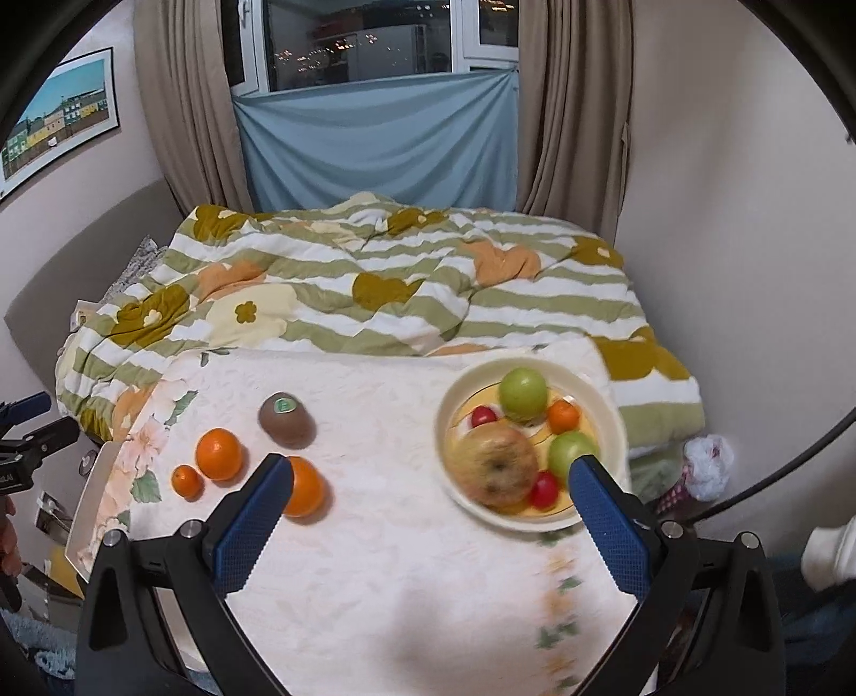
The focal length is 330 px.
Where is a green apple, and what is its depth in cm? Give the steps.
Pixel: (524, 392)
Edge pixels: (523, 368), (523, 422)
Size in the image = 422 - 368 = 54 px
True size ~ 5.5 cm
Distance from the camera = focal length * true size / size in the image = 330 * 5.5 / 54 = 33.6 cm
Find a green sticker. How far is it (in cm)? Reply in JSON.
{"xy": [287, 405], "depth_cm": 32.3}
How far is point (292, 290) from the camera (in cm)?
78.9
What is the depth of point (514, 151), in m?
1.201
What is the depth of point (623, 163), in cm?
91.9
